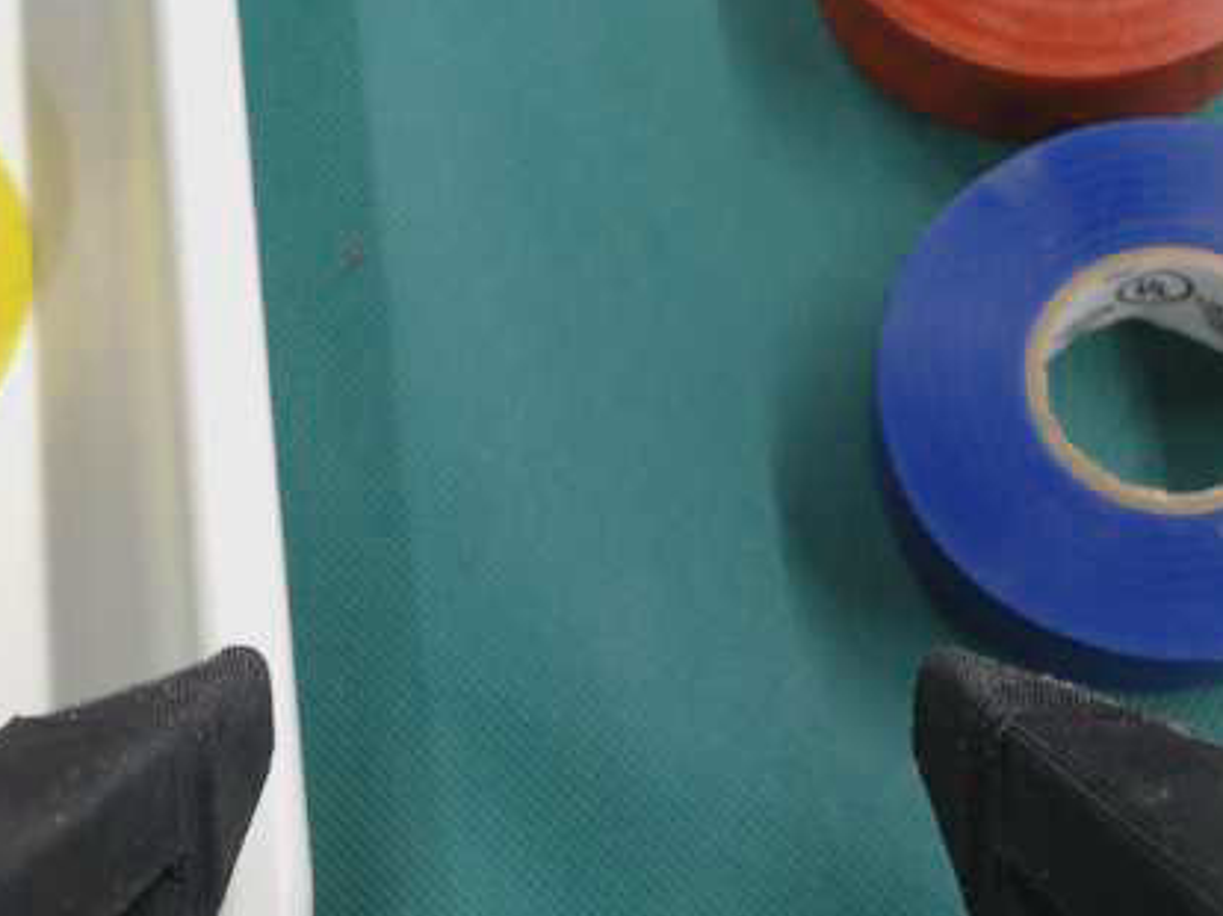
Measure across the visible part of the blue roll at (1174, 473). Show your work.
Real size: about 7.7 cm
Edges: (1174, 122), (1174, 684)
Size in the image = 684 - 122 = 562 px
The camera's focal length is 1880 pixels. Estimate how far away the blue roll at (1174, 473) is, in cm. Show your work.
Depth = focal length * real size / size in the image = 1880 * 7.7 / 562 = 25.8 cm
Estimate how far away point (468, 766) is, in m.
0.256
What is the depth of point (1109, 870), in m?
0.114
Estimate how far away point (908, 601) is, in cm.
25.8
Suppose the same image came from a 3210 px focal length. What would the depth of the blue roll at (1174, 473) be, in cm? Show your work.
Depth = focal length * real size / size in the image = 3210 * 7.7 / 562 = 44.0 cm
